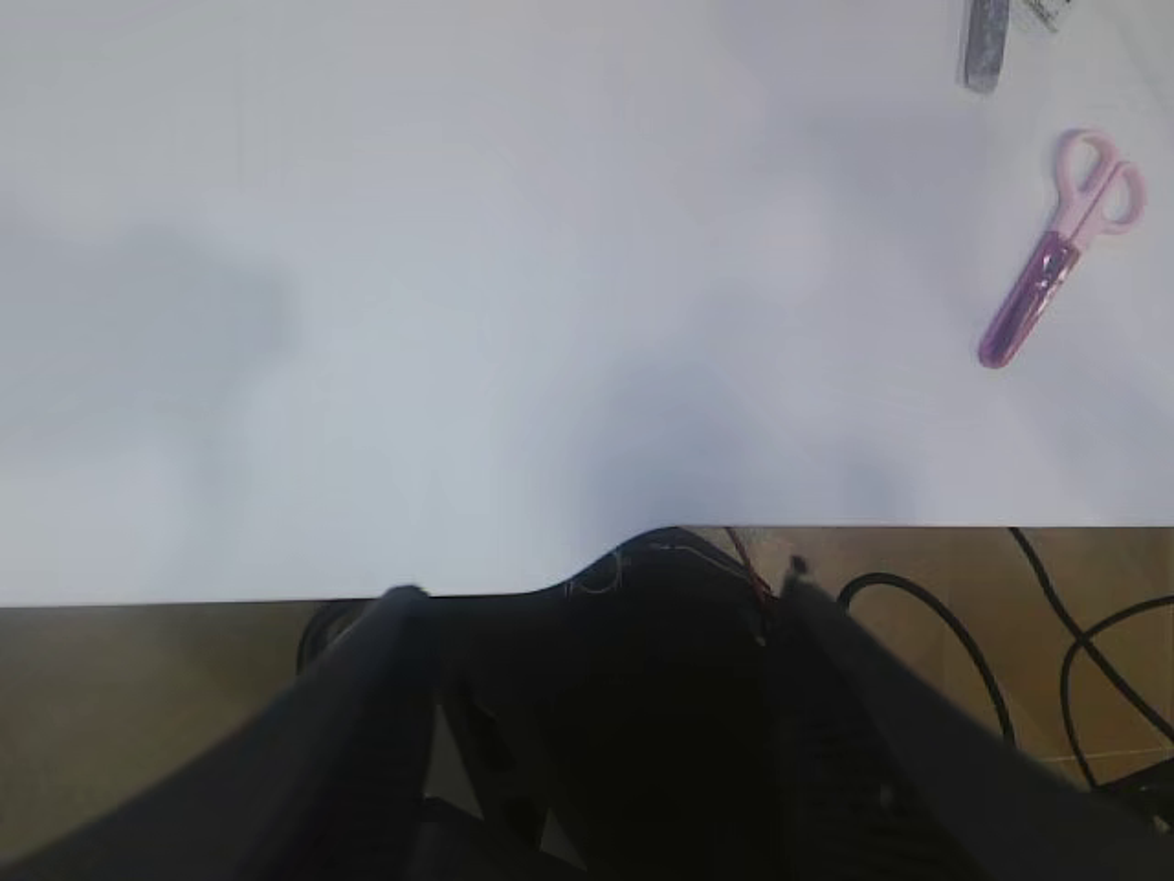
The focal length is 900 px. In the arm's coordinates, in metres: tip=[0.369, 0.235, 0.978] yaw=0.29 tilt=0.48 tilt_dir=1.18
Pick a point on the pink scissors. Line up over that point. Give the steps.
Pink scissors: pixel (1077, 221)
Where the gripper would land: (411, 496)
Gap right in the image ≈ 0.300 m
Gap up in the image ≈ 0.119 m
Image right, in the arm's axes = (cos(yaw), sin(yaw)) = (cos(0.29), sin(0.29)) = (0.958, 0.286)
Image up, in the arm's axes = (-sin(yaw), cos(yaw)) = (-0.286, 0.958)
Move = gap right * image right + gap up * image up = 0.300 * (0.958, 0.286) + 0.119 * (-0.286, 0.958) = (0.253, 0.200) m
New position = tip + move = (0.369, 0.235) + (0.253, 0.200) = (0.622, 0.435) m
Distance to move = sqrt(0.253^2 + 0.200^2) = 0.323 m
Lined up to begin with (within 0.02 m)? 0.323 >= 0.02, so no
